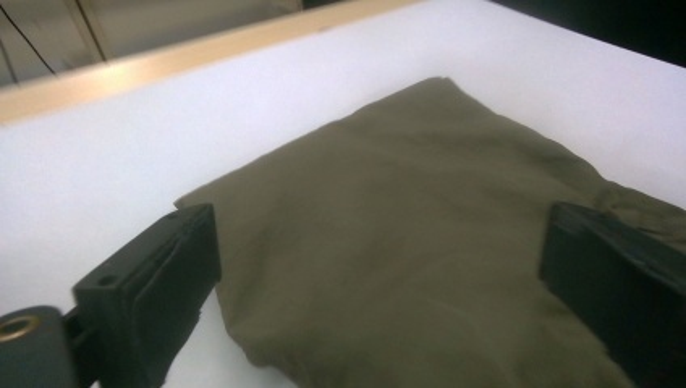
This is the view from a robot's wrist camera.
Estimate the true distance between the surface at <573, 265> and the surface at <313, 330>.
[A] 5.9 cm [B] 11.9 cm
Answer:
B
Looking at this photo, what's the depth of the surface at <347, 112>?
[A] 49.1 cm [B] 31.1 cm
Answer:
B
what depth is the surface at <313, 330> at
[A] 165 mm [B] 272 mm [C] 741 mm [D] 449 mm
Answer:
A
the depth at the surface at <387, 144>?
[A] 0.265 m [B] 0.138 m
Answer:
A
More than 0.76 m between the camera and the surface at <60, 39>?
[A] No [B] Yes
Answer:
B
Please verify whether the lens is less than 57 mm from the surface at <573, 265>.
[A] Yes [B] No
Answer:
B
